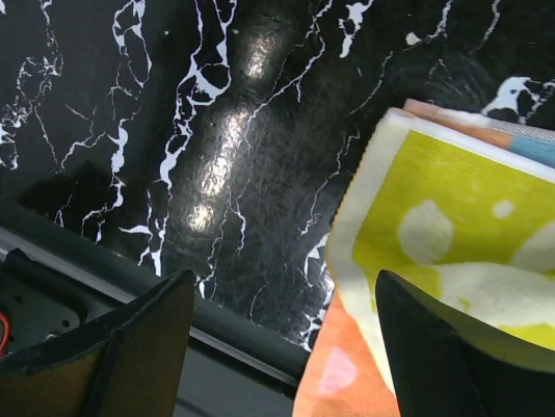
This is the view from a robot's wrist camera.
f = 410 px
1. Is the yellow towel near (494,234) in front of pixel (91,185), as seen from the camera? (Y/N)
Y.
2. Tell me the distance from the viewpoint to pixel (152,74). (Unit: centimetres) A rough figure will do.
24 cm.
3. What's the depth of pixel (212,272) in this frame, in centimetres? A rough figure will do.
27 cm.
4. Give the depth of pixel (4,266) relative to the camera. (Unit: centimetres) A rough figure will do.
30 cm.
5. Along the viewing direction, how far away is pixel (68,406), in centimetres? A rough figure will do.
7 cm.
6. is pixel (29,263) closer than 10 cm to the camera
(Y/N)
N.
